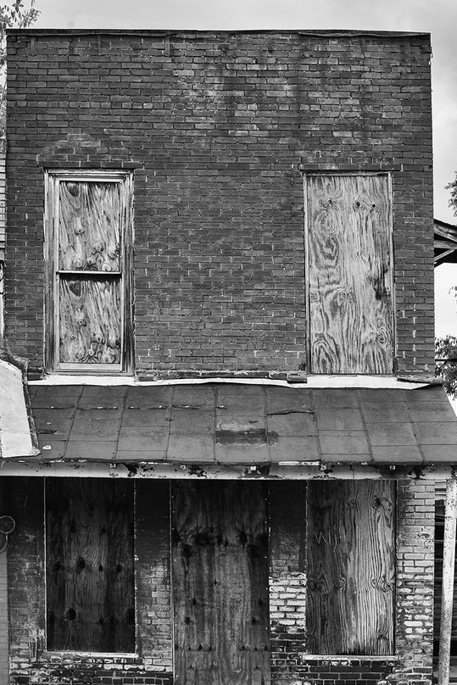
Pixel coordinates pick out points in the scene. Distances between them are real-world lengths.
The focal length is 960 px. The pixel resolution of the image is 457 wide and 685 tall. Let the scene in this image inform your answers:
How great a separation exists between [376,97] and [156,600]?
5911 millimetres

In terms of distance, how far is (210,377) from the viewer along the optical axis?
1022 centimetres

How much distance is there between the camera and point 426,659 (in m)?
9.94

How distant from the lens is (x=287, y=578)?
10.0 metres

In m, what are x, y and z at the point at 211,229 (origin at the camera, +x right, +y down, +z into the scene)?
(-0.18, -1.22, 10.42)

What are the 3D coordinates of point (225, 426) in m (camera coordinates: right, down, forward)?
(-0.02, 0.82, 9.48)

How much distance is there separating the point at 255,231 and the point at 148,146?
1.48 meters

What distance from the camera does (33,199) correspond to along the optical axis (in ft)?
34.2

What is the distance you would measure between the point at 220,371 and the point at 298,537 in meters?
1.92

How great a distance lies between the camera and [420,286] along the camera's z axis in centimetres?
1045

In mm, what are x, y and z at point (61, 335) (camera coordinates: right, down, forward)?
(-1805, -77, 10418)

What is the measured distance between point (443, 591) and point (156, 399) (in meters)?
3.40

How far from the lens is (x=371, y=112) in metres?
10.6

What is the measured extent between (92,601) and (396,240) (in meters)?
5.05

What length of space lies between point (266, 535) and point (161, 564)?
114cm

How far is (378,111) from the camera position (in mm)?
10632

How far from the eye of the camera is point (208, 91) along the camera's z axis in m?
10.6

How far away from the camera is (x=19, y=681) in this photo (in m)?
9.90
